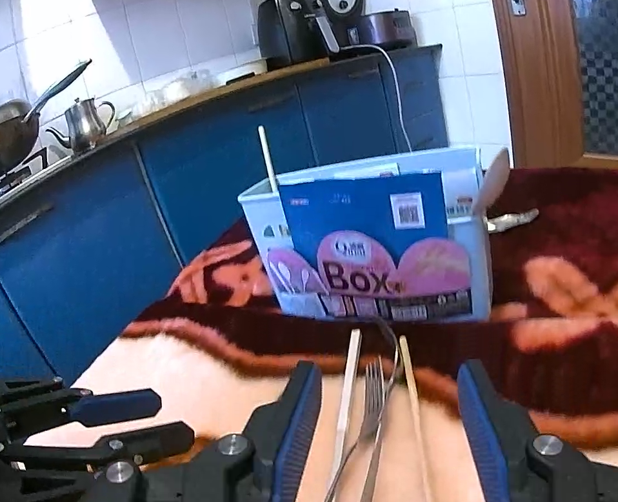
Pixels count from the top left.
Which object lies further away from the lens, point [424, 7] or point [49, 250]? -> point [424, 7]
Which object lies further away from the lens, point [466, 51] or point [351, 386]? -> point [466, 51]
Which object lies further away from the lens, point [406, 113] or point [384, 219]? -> point [406, 113]
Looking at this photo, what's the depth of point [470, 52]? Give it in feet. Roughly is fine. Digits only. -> 4
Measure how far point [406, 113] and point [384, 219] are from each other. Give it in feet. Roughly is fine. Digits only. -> 4
